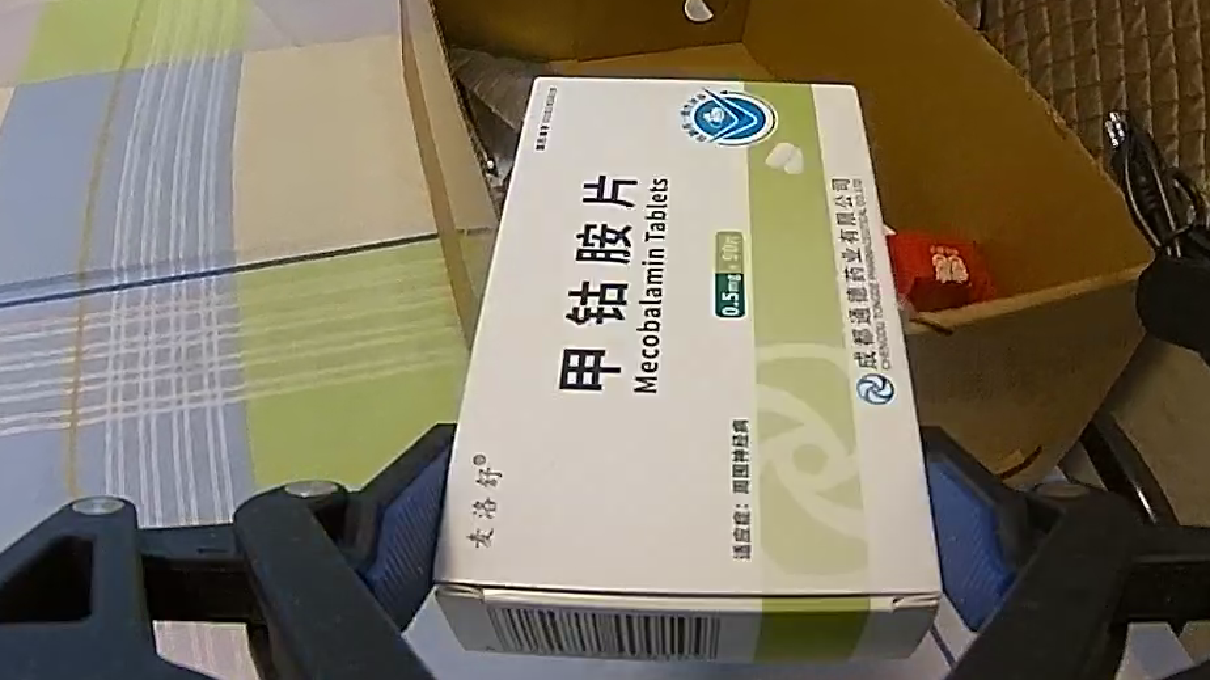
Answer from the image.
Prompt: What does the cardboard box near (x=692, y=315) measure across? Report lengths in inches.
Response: 2.7 inches

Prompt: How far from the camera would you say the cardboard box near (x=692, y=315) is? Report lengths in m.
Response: 0.157 metres

